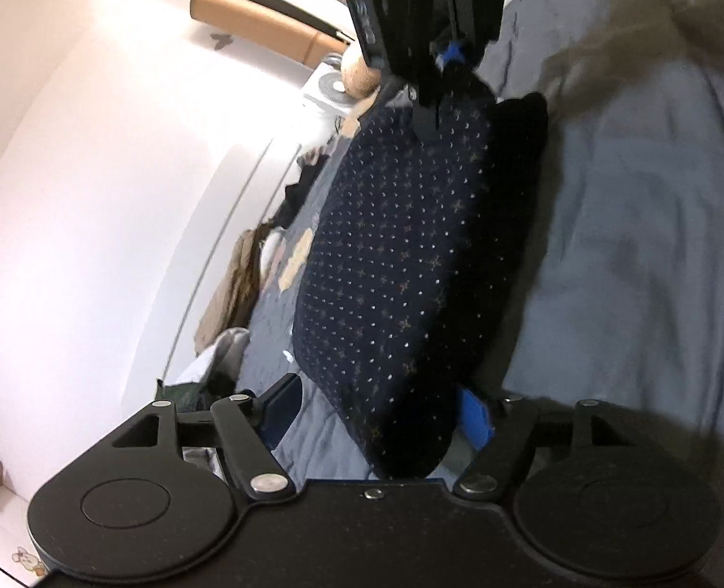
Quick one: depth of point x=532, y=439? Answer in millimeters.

78 mm.

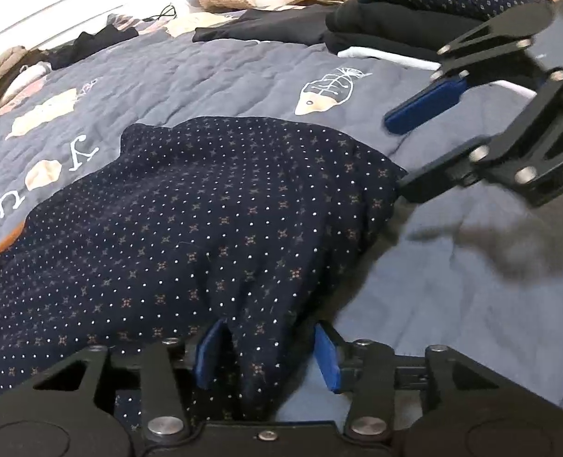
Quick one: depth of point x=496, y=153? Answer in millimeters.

124 mm.

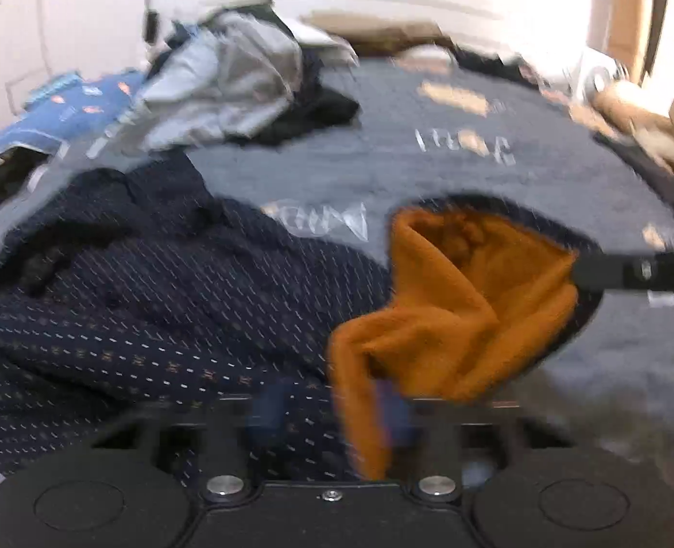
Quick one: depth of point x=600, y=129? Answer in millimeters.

833 mm.

